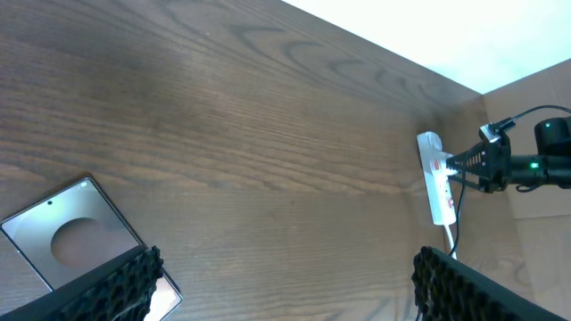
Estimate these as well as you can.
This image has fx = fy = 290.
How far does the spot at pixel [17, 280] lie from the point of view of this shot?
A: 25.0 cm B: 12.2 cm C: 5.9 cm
A
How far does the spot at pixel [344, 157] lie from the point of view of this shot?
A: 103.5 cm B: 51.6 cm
B
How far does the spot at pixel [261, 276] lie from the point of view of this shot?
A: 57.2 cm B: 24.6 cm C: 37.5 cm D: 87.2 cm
C
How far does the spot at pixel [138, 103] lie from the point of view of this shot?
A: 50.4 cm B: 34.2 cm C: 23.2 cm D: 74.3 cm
B
